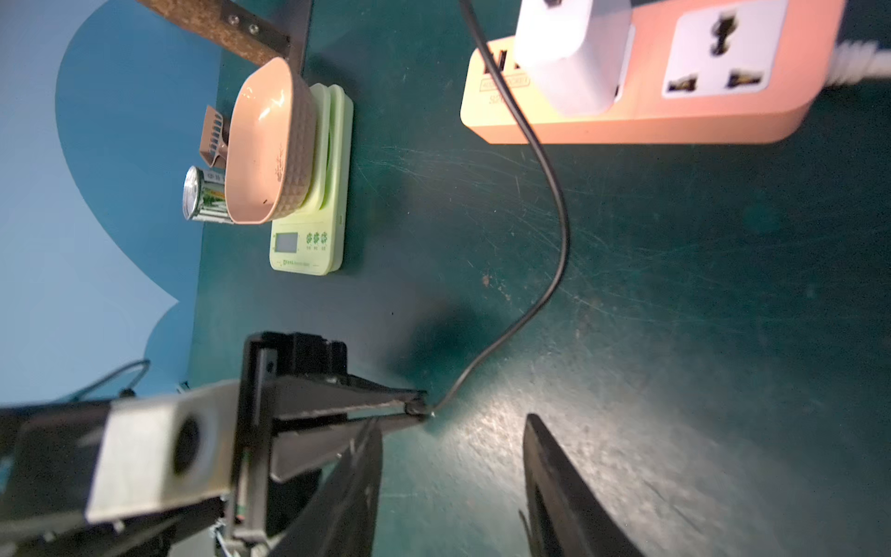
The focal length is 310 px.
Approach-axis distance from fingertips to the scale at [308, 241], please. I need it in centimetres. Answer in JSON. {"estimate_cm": 24.7}
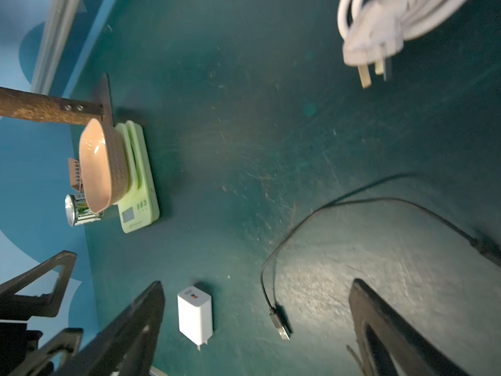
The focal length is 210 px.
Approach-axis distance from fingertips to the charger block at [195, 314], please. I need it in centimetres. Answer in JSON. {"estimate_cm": 11.9}
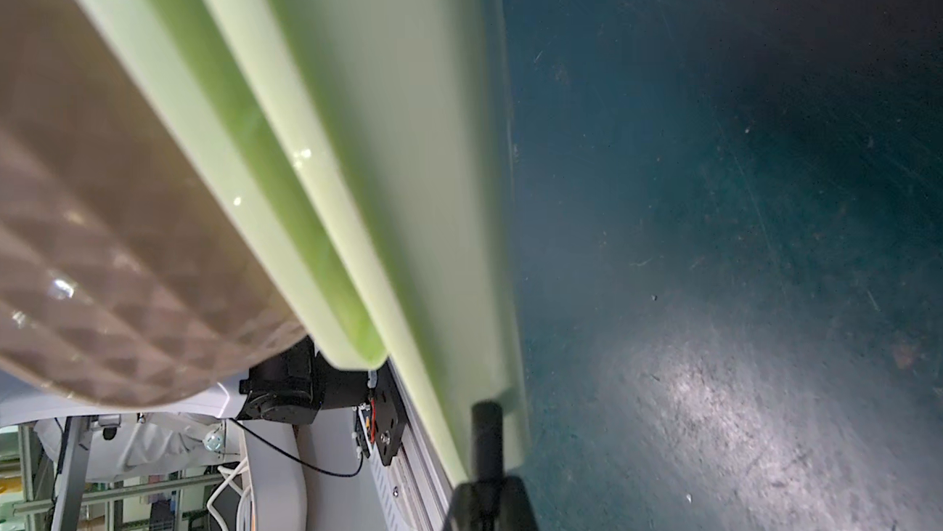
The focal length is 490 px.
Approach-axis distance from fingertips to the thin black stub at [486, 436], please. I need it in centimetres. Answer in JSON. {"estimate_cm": 0.5}
